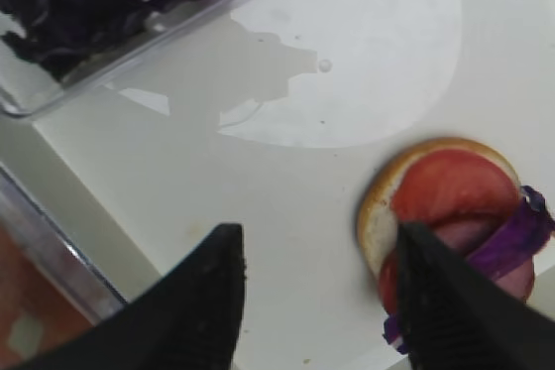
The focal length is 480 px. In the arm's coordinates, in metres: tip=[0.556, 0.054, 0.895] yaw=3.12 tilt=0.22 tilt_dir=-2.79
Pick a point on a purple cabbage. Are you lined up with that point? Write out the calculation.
Purple cabbage: at (525, 233)
Where the gripper would land: (269, 140)
Gap right in the picture: about 0.109 m
Gap up in the picture: about -0.040 m
Picture right, in the arm's axes = (cos(yaw), sin(yaw)) = (cos(3.12), sin(3.12)) = (-1.000, 0.022)
Picture up, in the arm's axes = (-sin(yaw), cos(yaw)) = (-0.022, -1.000)
Move = gap right * picture right + gap up * picture up = 0.109 * (-1.000, 0.022) + (-0.040) * (-0.022, -1.000) = (-0.108, 0.042) m
Target = tip + move = (0.556, 0.054) + (-0.108, 0.042) = (0.448, 0.096) m
Length of the move = sqrt((-0.108)^2 + 0.042^2) = 0.116 m
Lined up (within 0.02 m)? 0.116 >= 0.02, so no
